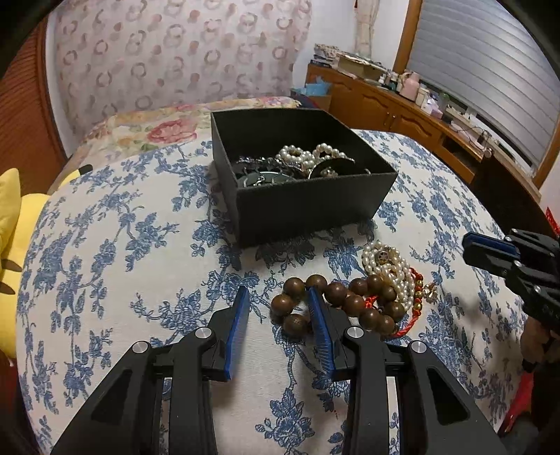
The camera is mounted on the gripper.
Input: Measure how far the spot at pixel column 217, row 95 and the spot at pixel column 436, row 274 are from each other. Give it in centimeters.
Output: It comes to 210.6 centimeters.
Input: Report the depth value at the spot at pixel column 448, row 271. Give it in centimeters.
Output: Around 16.7 centimeters.
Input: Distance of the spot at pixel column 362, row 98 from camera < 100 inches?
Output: yes
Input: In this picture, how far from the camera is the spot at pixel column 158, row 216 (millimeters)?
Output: About 164 millimeters.
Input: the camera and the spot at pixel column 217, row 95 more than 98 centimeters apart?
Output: yes
